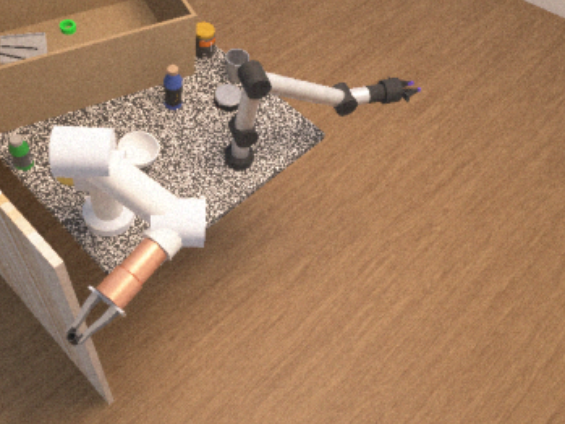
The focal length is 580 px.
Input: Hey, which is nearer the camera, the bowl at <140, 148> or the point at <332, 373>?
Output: the bowl at <140, 148>
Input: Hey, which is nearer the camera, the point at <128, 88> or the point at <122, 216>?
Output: the point at <122, 216>
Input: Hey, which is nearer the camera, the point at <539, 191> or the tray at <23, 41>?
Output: the tray at <23, 41>
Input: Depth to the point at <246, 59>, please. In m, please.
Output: approximately 1.75 metres
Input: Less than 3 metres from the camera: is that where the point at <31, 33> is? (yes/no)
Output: yes
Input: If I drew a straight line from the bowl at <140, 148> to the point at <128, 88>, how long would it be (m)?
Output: approximately 0.21 metres
